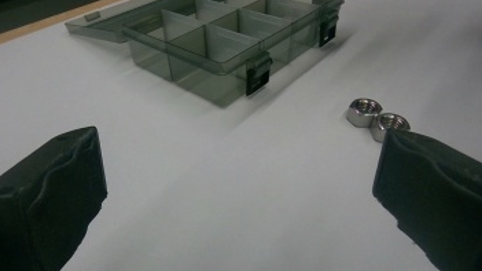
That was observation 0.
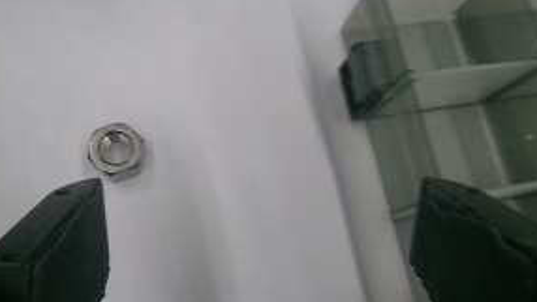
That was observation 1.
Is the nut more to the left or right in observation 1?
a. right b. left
b
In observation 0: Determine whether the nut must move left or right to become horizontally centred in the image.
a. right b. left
b
